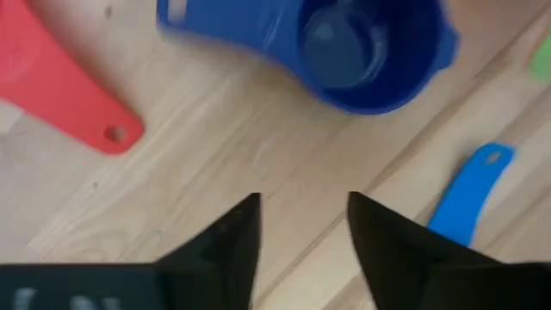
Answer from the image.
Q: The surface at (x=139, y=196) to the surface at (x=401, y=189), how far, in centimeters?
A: 18.0 cm
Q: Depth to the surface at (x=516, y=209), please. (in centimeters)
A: 22.5 cm
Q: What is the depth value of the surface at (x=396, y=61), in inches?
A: 6.3 in
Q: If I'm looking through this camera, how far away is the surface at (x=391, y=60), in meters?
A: 0.165 m
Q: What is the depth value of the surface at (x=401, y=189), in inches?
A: 8.0 in
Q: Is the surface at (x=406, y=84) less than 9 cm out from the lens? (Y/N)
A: N
